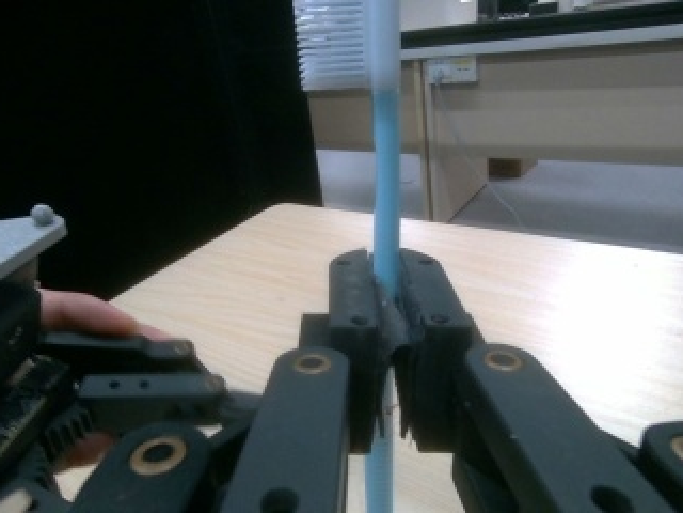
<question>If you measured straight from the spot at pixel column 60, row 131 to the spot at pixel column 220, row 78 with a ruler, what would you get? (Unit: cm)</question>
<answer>Approximately 49.2 centimetres.</answer>
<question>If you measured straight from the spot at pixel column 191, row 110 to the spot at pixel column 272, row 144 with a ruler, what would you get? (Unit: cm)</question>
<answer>Approximately 28.1 centimetres.</answer>
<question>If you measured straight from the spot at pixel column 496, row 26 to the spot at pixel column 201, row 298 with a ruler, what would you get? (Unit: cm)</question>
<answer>Approximately 97.9 centimetres.</answer>
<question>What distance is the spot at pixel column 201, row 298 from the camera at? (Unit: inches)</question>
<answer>Approximately 19.2 inches.</answer>
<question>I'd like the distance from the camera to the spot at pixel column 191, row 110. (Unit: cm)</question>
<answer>Approximately 136.6 centimetres.</answer>
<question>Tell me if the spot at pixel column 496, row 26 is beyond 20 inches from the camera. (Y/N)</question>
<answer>Y.</answer>
